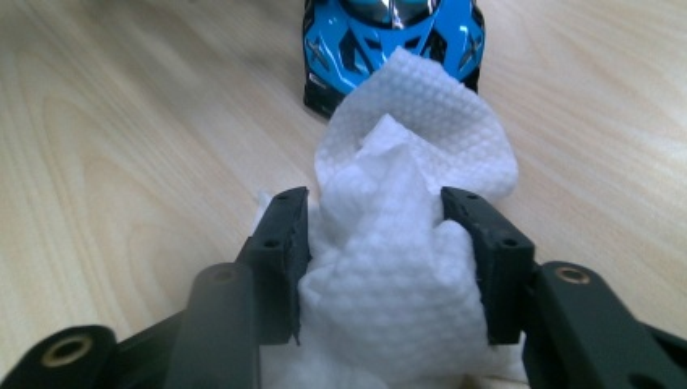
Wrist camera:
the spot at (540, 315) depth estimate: 63 mm
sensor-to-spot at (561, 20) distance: 162 mm
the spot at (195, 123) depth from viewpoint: 137 mm
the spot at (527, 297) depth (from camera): 67 mm
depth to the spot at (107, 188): 124 mm
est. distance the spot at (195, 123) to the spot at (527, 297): 125 mm
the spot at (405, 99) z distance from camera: 95 mm
